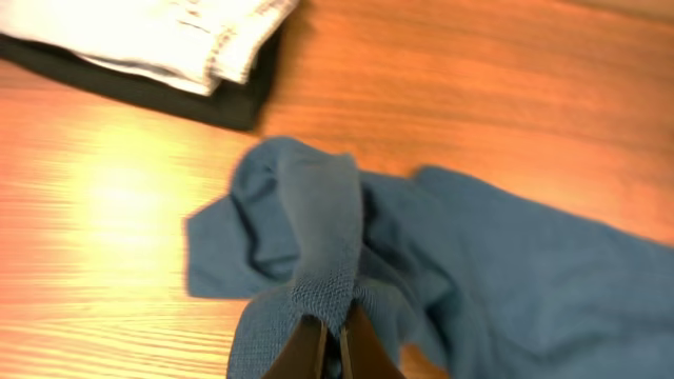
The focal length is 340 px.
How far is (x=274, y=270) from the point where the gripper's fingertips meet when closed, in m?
0.262

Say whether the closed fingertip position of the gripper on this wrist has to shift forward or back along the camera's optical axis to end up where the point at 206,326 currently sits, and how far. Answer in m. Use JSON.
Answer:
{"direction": "forward", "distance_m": 0.248}

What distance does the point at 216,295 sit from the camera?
34.5 cm

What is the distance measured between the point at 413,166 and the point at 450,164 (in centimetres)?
4.9

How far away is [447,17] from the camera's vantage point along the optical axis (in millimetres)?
479

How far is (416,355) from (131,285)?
11.95 inches

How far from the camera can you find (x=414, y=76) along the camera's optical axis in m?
0.448

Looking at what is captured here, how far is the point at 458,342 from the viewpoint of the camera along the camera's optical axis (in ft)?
1.172

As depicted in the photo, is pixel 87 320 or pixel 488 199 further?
pixel 488 199

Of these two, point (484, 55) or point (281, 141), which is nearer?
point (281, 141)

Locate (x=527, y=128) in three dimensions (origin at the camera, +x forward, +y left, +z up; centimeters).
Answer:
(45.6, -25.4, 8.3)

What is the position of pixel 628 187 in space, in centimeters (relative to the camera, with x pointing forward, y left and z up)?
(45.9, -39.5, 0.4)

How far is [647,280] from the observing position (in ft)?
1.386

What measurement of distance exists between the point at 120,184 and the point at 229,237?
13.3 centimetres

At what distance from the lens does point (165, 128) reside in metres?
0.383

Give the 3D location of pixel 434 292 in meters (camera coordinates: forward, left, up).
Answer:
(0.367, -0.104, -0.110)

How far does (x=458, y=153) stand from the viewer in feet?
1.416

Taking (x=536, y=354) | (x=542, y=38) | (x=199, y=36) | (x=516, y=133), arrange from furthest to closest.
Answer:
(x=542, y=38), (x=516, y=133), (x=536, y=354), (x=199, y=36)

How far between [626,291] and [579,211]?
107 millimetres

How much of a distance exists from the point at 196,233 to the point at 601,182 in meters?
0.515

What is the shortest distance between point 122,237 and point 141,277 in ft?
0.153

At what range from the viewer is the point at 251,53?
0.338m

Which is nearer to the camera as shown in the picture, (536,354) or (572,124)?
(536,354)

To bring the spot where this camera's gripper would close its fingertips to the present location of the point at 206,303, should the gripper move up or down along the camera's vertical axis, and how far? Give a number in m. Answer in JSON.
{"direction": "down", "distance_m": 0.082}

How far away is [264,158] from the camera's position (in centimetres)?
37.4

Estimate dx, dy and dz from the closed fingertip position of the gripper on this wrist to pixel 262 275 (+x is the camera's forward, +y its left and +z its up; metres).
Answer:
(0.244, 0.074, -0.051)

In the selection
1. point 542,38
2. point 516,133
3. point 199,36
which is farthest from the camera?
point 542,38
